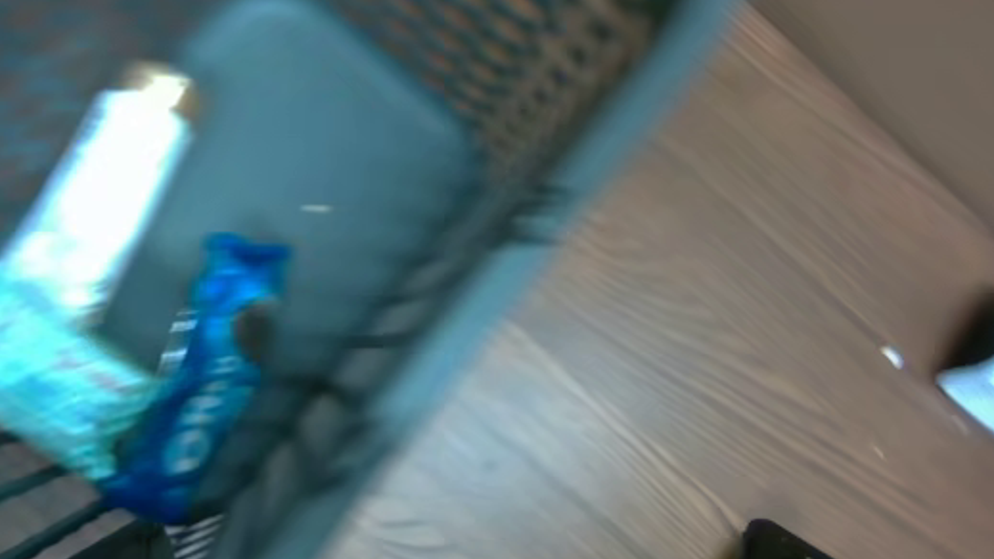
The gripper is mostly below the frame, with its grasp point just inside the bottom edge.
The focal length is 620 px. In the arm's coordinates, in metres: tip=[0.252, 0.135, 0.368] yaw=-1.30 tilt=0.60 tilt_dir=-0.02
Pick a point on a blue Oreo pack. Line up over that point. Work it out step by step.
Blue Oreo pack: at (207, 387)
Going straight down, the gripper lands at: (380, 478)
Error right in the picture ≈ -0.091 m
Error up in the picture ≈ 0.031 m
Picture right, in the arm's axes = (cos(yaw), sin(yaw)) = (cos(-1.30), sin(-1.30)) = (0.267, -0.964)
Picture up, in the arm's axes = (-sin(yaw), cos(yaw)) = (0.964, 0.267)
Move = error right * picture right + error up * picture up = -0.091 * (0.267, -0.964) + 0.031 * (0.964, 0.267) = (0.006, 0.096) m
Target = tip + move = (0.252, 0.135) + (0.006, 0.096) = (0.258, 0.231) m
Length of the move = sqrt(0.006^2 + 0.096^2) = 0.096 m
Lined up to begin with (within 0.02 m)? 0.096 >= 0.02, so no
